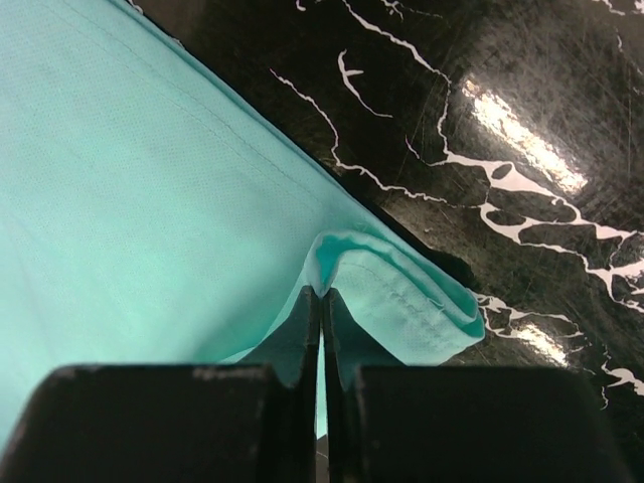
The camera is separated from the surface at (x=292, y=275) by 18.8 centimeters.
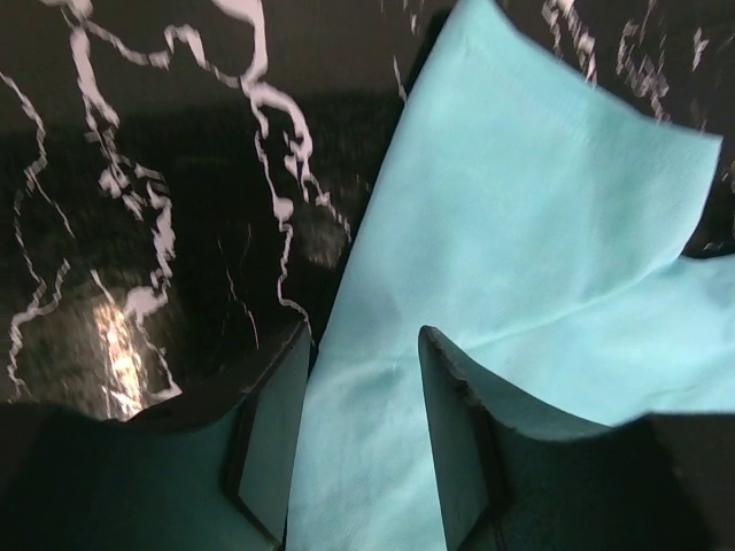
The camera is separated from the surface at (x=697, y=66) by 21.4 centimeters.
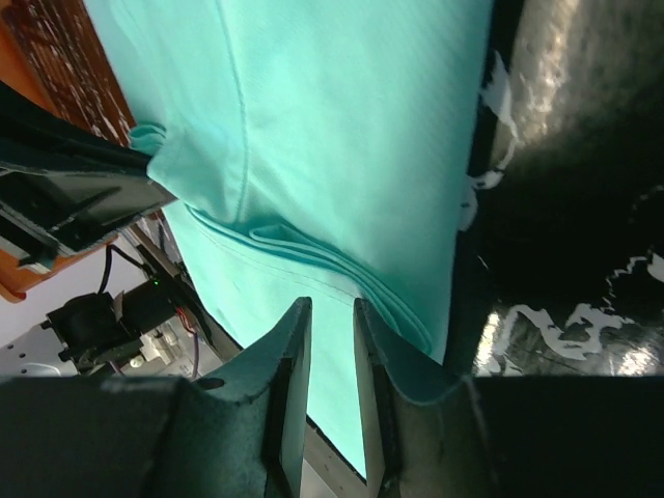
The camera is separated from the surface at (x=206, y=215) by 20.7 centimeters.
